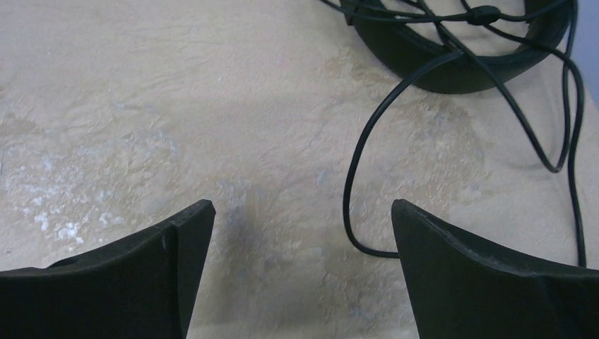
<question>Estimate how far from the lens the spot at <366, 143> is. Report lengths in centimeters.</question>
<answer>19.2</answer>
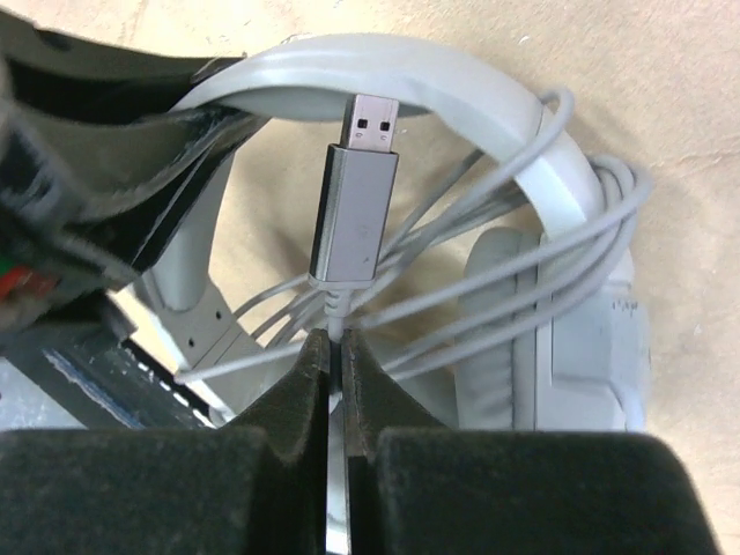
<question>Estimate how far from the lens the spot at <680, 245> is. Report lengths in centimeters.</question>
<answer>20.9</answer>
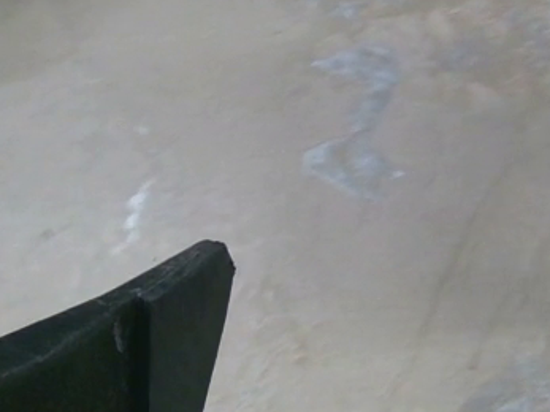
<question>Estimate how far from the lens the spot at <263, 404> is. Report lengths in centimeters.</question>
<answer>25.8</answer>
